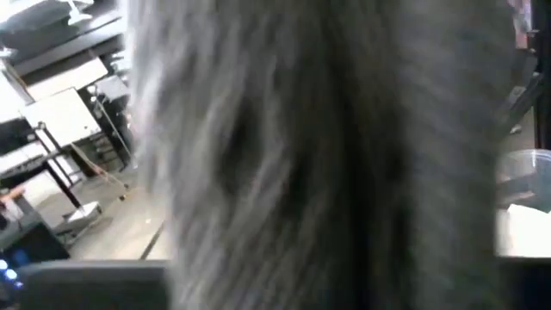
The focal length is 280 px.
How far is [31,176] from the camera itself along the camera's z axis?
10.618ft

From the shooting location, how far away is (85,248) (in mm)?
3071

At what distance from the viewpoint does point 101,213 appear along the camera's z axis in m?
3.852

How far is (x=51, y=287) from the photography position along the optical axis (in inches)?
1.42

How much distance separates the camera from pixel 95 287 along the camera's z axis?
3.6 centimetres

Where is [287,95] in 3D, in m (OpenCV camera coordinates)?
(0.001, -0.010, 0.046)

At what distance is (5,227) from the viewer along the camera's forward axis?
285.1cm

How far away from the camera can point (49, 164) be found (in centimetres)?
348.0

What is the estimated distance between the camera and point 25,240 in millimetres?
2687

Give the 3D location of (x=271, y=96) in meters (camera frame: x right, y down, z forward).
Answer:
(-0.001, -0.010, 0.046)

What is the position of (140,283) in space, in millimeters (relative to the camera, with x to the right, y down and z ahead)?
(-18, 16, 36)

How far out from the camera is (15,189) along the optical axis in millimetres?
2941
